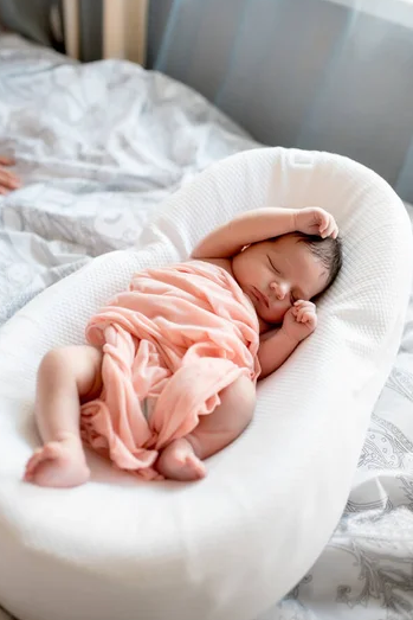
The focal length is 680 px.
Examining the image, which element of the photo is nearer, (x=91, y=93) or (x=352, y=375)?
(x=352, y=375)

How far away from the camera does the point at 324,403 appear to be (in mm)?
957

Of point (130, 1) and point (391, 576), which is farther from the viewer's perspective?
point (130, 1)

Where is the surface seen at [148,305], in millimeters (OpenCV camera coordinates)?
(-90, -7, 1067)

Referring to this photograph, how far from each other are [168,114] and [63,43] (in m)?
0.61

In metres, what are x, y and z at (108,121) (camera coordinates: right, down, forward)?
(-0.26, -0.50, 1.81)

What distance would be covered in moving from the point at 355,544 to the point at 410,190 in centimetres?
106

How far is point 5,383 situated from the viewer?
0.98 meters

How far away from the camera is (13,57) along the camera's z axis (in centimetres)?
198

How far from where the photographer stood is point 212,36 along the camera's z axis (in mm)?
1955

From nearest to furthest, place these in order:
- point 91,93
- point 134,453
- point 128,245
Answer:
point 134,453 → point 128,245 → point 91,93

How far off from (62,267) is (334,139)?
87cm

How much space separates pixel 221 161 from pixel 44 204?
0.46m

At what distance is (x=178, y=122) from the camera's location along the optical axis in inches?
71.9

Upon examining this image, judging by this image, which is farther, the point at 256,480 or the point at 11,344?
the point at 11,344

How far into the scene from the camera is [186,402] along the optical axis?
929mm

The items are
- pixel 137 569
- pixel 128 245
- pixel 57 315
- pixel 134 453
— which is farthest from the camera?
pixel 128 245

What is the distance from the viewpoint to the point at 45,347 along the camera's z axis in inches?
42.1

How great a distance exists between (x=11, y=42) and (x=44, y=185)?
0.72 m

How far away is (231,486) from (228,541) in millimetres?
81

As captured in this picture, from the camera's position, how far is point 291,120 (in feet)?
6.29

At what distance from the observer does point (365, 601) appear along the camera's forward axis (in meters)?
0.98

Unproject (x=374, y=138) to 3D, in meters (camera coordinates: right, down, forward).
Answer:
(0.44, -0.45, 1.79)
